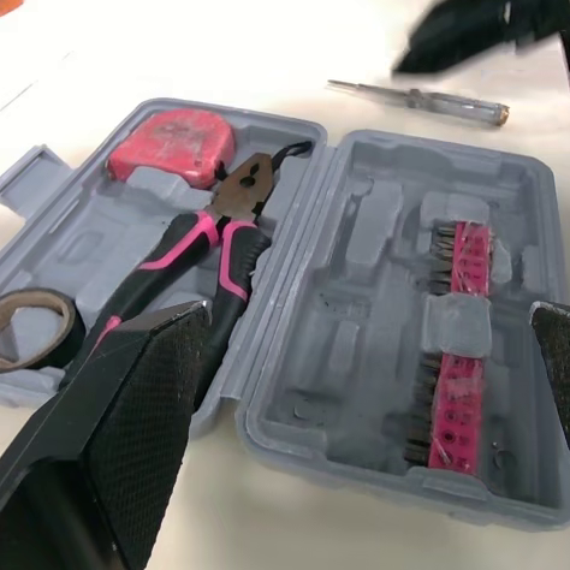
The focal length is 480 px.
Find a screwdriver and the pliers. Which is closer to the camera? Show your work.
Screwdriver: pixel (445, 104), depth ≈ 33.5 cm
Pliers: pixel (226, 221), depth ≈ 23.7 cm
Depths: 23.7 < 33.5
Closer to the camera: pliers
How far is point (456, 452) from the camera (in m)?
0.16
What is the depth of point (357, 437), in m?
0.18
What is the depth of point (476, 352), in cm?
18.7
